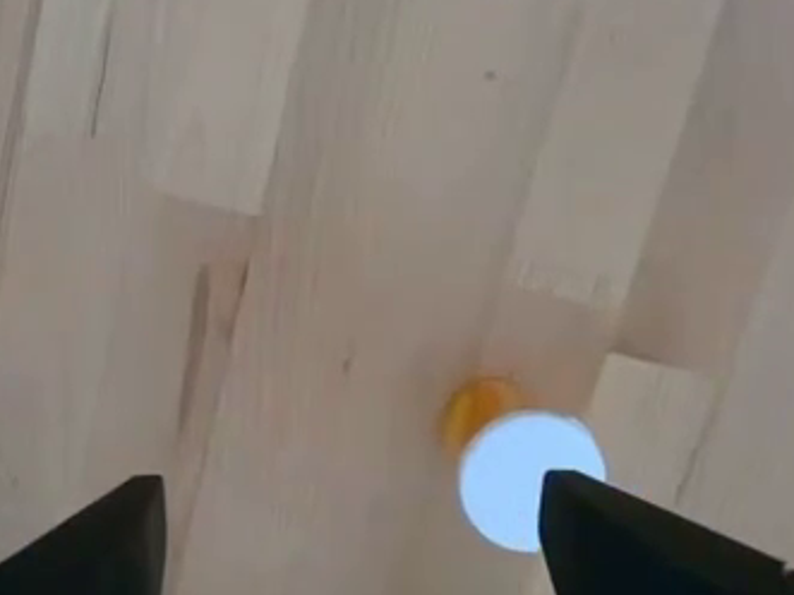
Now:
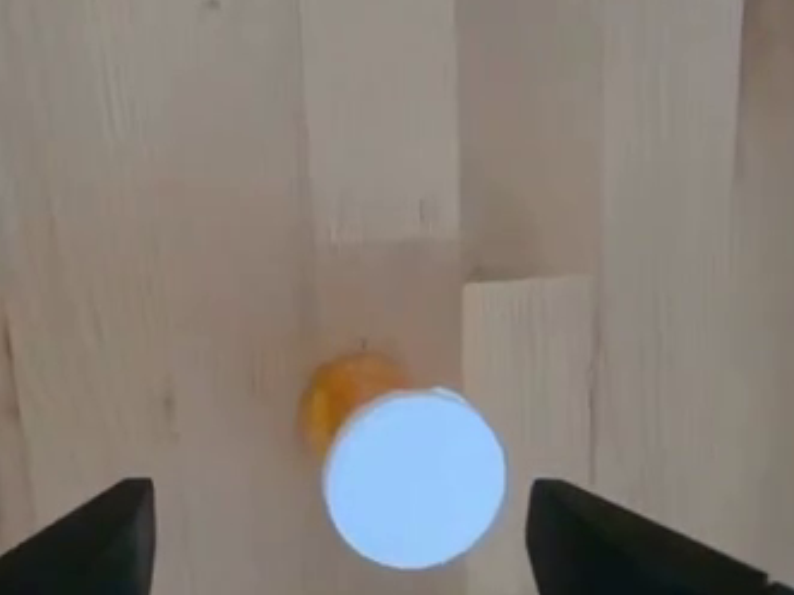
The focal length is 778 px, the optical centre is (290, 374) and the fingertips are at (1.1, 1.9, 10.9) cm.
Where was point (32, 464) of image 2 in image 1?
[226, 380]
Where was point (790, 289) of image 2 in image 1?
out of view
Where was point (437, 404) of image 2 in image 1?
[571, 429]
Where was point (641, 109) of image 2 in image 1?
out of view
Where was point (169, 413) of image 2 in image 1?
[344, 374]
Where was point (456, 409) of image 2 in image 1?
[583, 439]
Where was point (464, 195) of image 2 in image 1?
[636, 281]
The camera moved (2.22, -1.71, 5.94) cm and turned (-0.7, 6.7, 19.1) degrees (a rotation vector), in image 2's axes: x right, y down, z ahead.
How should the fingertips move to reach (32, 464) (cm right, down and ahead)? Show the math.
Match in image 1: (226, 380)
Lens distortion: small
Without the rotation = (226, 380) rotated by (0.7, -6.7, -19.1) degrees = (139, 407)
Disparity in x = 139 - 32 = 107 px
Pixels from centre = 139 - 290 = -151 px
Depth = (focal length × move right - pixels from centre × move ahead) / disparity = (778 × 2.22 - (-151) × 5.94) / 107 = (1727.16 - (-896.94)) / 107 = 2624.1 / 107 = 24.5 cm
Right of the camera = (x - centre x) × depth / focal length = (32 - 290) × 24.5 / 778 = -8.1 cm
Down from the camera = (y - centre y) × depth / focal length = (464 - 374) × 24.5 / 778 = 2.8 cm
Offset = (right, down, depth) - fingertips = (-8.1, 2.8, 24.5) - (1.1, 1.9, 10.9) = (-9.2, 0.9, 13.6) cm
Between the fingers? no
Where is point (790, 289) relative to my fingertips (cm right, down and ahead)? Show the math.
Match in image 1: out of view, so can't triangulate
Depth ≈ 25.7 cm
Right of the camera ≈ 16.7 cm
Down from the camera ≈ -2.9 cm
Offset = (right, down, depth) - fingertips = (16.7, -2.9, 25.7) - (1.1, 1.9, 10.9) = (15.6, -4.8, 14.8) cm
Between the fingers? no
